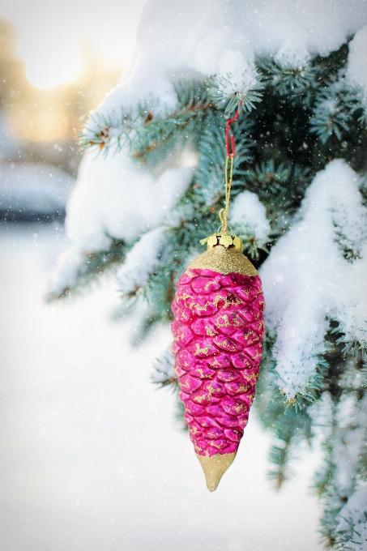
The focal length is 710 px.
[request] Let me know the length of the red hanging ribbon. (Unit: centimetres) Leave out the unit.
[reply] 2.6
